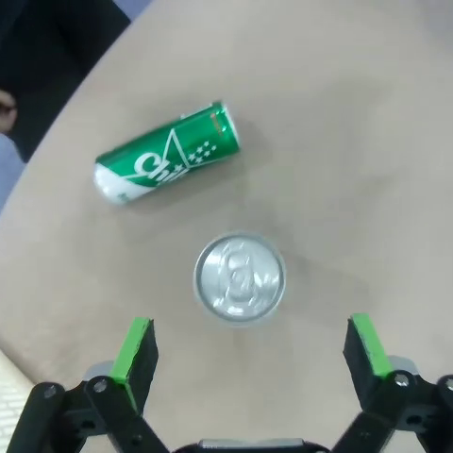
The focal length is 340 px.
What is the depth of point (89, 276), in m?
0.335
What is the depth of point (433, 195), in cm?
30.8
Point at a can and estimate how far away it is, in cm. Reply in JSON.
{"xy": [196, 141], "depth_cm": 28.7}
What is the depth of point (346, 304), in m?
0.310
